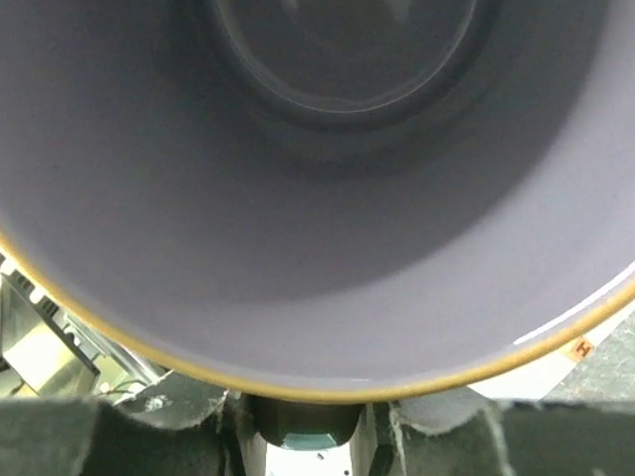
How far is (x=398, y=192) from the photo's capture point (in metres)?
0.113

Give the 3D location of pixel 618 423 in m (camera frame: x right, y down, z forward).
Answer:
(0.019, 0.011, 0.033)

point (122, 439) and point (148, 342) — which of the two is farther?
point (148, 342)

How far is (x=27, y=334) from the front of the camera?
2.705 feet

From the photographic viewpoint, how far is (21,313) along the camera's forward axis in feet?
2.649

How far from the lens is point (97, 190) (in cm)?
7.4

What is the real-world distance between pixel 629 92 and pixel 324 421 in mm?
75

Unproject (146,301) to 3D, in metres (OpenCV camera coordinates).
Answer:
(-0.021, 0.008, 0.066)

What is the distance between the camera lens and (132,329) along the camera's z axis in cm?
6.3

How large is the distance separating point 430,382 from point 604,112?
6.2 cm

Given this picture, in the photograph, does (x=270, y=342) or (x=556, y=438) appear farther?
(x=270, y=342)

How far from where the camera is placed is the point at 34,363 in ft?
2.801

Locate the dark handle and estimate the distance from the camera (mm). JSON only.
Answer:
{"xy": [303, 419], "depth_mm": 92}

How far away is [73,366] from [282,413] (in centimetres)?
80.0

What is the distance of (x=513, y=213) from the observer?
9.6cm

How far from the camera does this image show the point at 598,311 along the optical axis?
0.240 ft

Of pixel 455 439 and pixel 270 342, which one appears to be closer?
pixel 455 439
